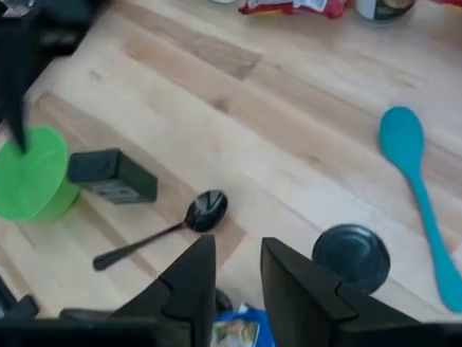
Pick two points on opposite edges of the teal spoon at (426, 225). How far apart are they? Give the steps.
Real span ≈ 17.6 cm
Edges: (393, 108), (451, 310)
Span in pixels = √((451 − 393)² + (310 − 108)²) = 210 px
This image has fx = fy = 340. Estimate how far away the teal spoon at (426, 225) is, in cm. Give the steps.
Depth = focal length × real span / span in pixels = 340 × 17.6 / 210 = 28.5 cm
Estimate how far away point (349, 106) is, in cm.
34.5
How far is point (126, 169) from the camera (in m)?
0.328
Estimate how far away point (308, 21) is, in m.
0.390
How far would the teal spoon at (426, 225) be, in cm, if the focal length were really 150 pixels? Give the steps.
Depth = focal length × real span / span in pixels = 150 × 17.6 / 210 = 12.6 cm
